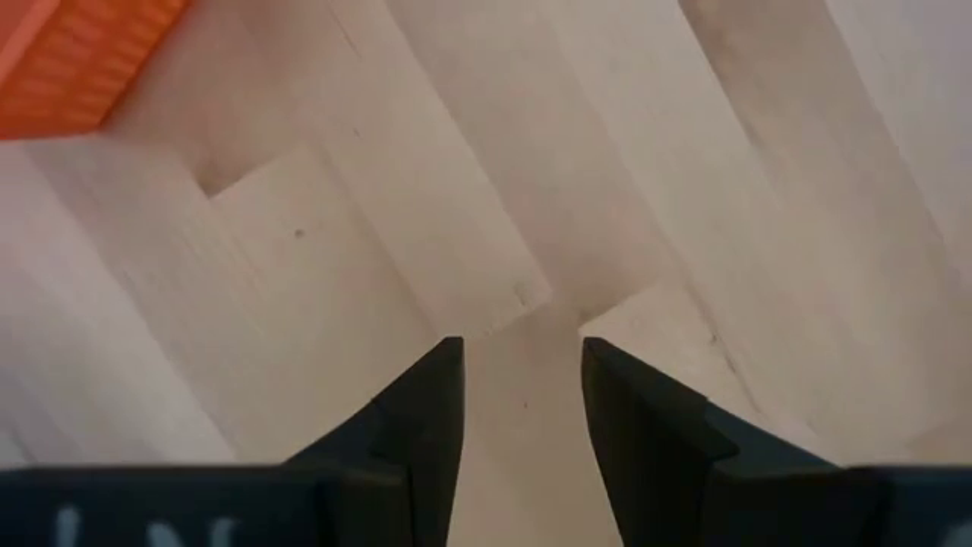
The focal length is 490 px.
[request] How far to the left or right of where the gripper is pointing is the orange basket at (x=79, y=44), in inches? Leave out the unit. Use signs: + is right.
[reply] -5.0
[request] how far do the fingers have to go forward to get to the orange basket
(Unit: inches) Leave out the unit.
[reply] 2.4
[request] In the wrist image, what vertical offset does the orange basket have from the end effector's pointing axis, in inches? Leave out the unit. Use signs: + is down.
[reply] -2.7
